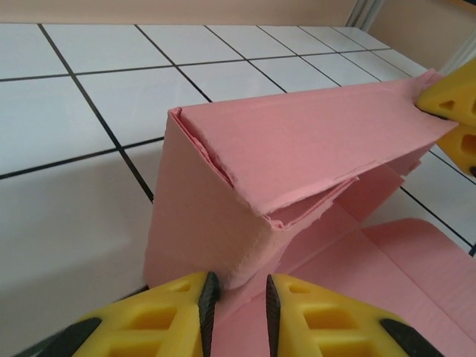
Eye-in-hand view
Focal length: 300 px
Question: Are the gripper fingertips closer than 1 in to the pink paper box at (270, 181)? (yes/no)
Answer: No.

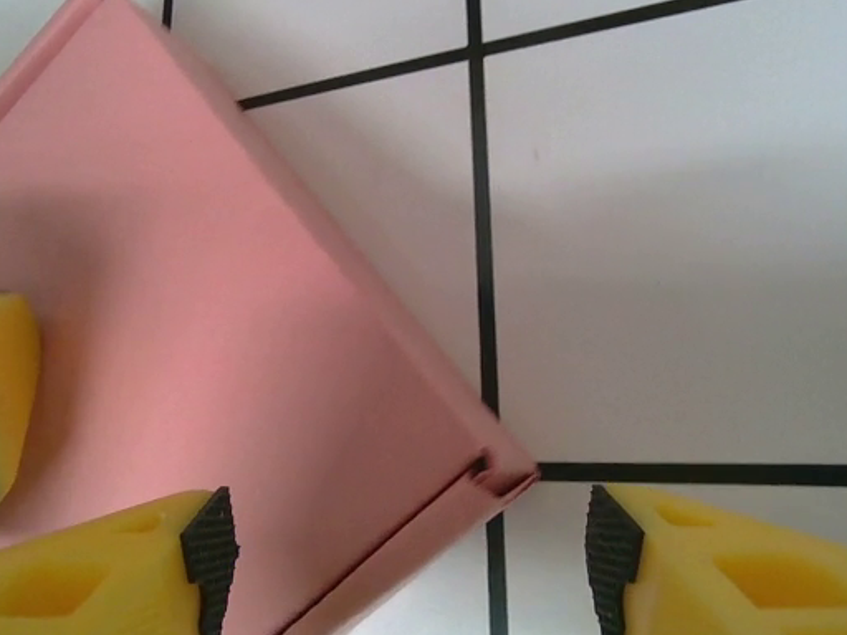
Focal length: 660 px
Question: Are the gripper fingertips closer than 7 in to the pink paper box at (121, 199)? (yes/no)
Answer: Yes.

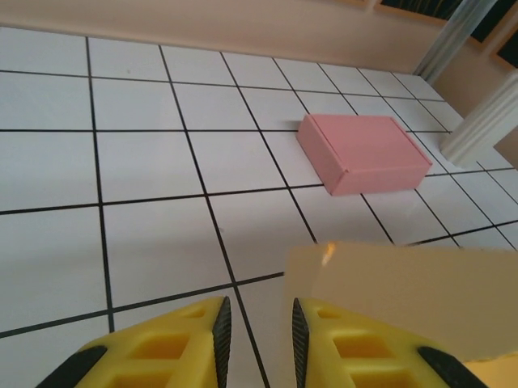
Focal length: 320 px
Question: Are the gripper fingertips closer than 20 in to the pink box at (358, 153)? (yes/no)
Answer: Yes.

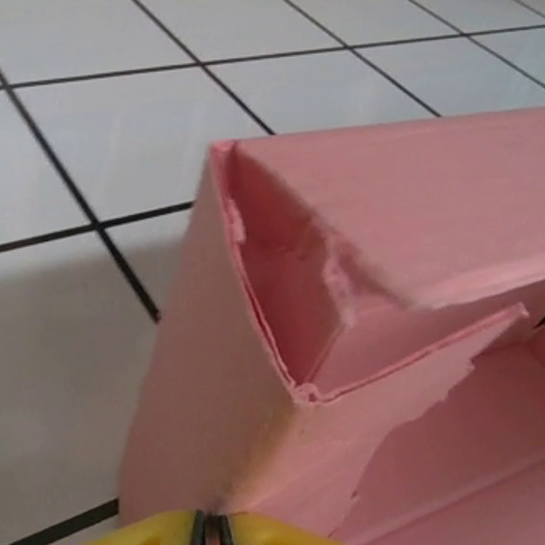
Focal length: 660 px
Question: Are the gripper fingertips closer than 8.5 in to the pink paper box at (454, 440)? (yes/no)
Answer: Yes.

